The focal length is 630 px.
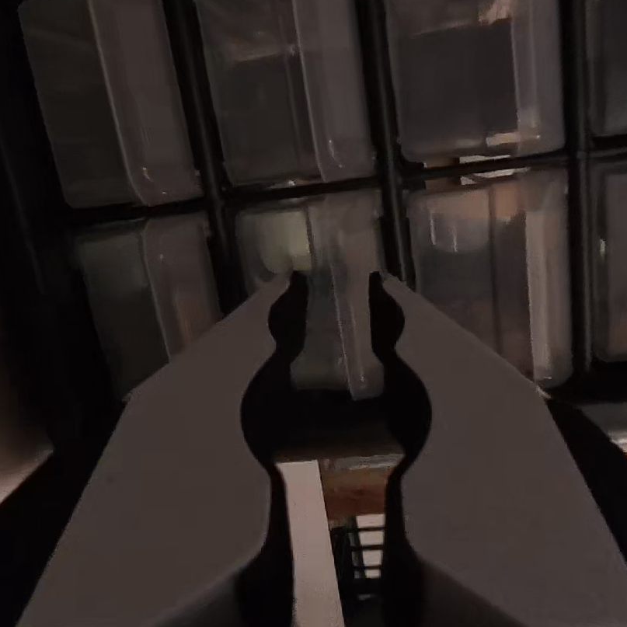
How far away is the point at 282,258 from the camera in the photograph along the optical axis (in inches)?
6.52

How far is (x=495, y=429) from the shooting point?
0.288ft

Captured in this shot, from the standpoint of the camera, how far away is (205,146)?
0.528 feet

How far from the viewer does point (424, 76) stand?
15.1 centimetres

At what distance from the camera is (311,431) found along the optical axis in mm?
167

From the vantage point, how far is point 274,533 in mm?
74
